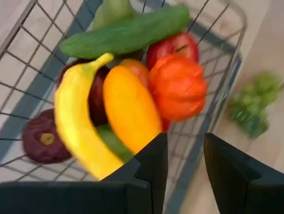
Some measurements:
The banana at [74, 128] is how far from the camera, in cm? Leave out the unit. 19.2
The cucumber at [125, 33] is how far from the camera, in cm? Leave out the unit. 22.8
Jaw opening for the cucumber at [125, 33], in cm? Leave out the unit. 3.7
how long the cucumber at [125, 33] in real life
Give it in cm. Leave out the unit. 15.9
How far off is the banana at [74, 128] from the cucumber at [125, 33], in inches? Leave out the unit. 4.9
